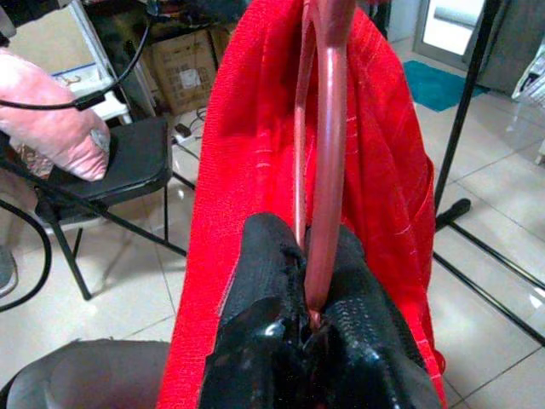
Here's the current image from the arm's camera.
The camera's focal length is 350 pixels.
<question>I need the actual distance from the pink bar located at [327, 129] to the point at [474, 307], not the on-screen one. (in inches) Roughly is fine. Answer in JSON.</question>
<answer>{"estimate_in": 41}</answer>
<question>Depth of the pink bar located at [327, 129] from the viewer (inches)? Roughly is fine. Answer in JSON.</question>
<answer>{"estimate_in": 2}</answer>
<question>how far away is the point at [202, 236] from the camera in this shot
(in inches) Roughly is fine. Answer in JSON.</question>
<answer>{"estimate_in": 5}</answer>
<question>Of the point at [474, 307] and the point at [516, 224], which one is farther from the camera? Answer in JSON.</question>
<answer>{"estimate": "point at [516, 224]"}</answer>
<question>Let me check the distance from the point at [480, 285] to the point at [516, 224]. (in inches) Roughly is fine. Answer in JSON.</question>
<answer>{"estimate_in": 11}</answer>
